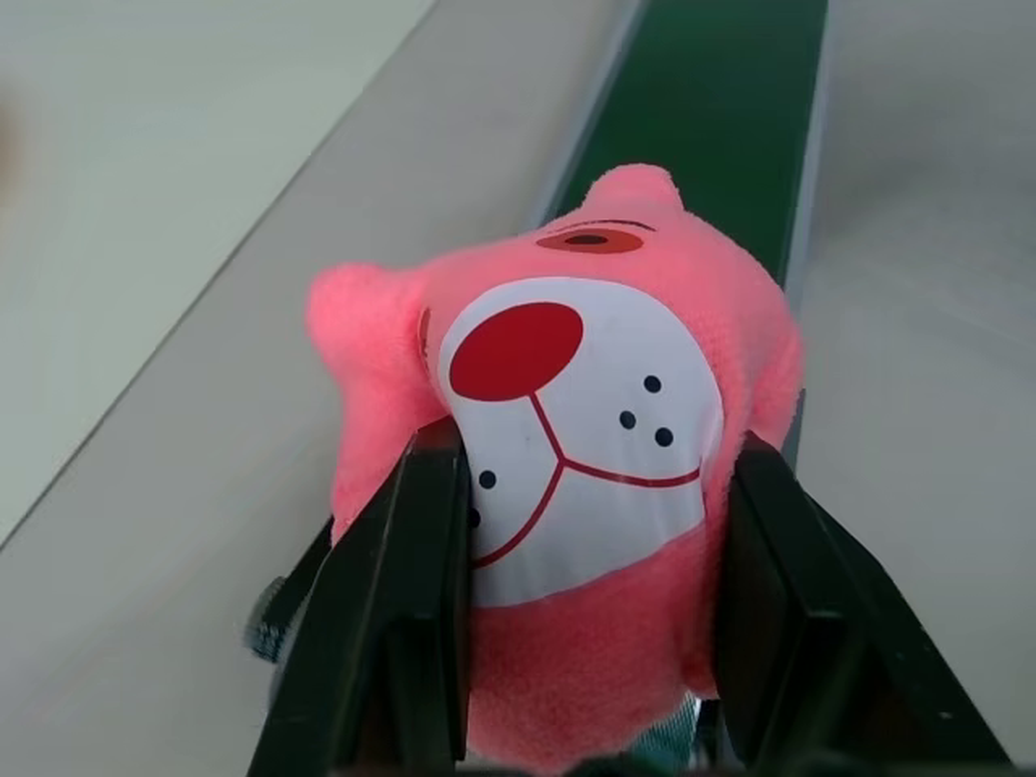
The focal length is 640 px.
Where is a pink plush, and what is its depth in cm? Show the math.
Pixel: (606, 348)
Opposite edges: (498, 243), (665, 716)
Apparent size = √((665 - 498)² + (716 - 243)²) = 502 px
Real size ≈ 6.8 cm
Depth = focal length × real size / apparent size = 640 × 6.8 / 502 = 8.7 cm
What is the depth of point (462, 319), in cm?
8.5
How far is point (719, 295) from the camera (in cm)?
8.5
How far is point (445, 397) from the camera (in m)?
0.082
